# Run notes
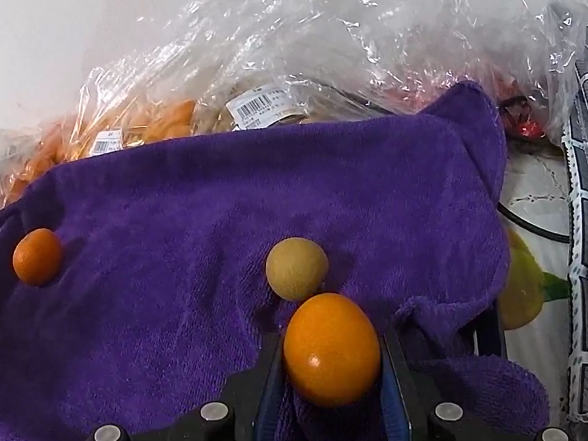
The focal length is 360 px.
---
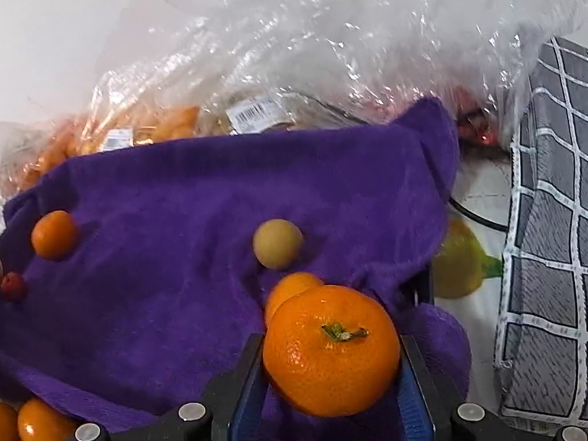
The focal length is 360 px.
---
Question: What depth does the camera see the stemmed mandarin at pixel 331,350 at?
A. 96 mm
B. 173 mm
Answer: A

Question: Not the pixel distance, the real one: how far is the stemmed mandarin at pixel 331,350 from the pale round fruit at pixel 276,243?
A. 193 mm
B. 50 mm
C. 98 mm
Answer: C

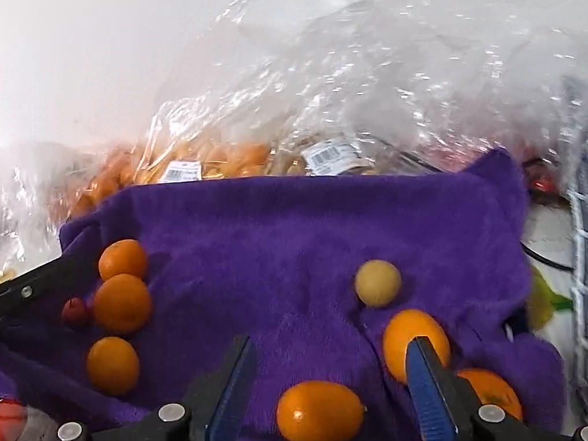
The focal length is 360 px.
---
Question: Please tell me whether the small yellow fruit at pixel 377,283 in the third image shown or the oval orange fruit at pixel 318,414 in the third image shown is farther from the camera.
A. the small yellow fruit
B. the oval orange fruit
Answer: A

